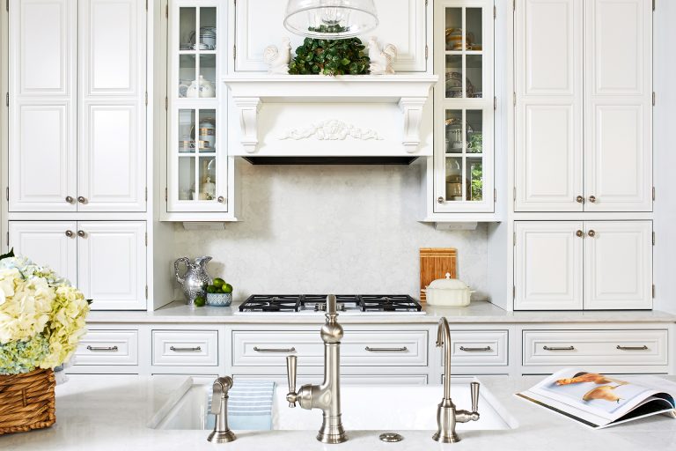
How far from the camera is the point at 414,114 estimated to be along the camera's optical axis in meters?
2.90

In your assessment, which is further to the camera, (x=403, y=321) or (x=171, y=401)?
(x=403, y=321)

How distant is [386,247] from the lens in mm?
3377

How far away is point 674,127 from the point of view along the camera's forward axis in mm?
2820

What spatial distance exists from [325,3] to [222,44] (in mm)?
1675

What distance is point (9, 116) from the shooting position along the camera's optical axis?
2920mm

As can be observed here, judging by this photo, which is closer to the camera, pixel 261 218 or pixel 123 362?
pixel 123 362

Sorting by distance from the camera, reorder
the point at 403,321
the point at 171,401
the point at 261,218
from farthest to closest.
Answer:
the point at 261,218, the point at 403,321, the point at 171,401

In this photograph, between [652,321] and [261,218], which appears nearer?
[652,321]

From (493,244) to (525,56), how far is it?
3.34 ft

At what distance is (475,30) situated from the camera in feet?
10.3

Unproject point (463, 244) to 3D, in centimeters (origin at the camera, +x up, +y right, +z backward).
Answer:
(-11, 74, -338)

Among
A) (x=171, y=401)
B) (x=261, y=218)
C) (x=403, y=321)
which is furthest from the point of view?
(x=261, y=218)

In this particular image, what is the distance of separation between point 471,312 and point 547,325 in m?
0.37

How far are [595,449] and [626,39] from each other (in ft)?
7.97

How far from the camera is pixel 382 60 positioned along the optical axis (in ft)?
9.46

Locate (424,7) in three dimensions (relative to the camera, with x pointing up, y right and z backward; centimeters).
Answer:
(113, 45, -298)

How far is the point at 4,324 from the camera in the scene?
117 cm

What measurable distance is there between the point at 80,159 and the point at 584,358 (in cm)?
270

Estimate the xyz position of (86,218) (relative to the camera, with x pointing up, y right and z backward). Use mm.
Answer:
(34, -1277, -2928)

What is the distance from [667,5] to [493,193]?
4.11 ft

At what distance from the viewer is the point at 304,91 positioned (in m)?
2.88

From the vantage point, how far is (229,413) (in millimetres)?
1644
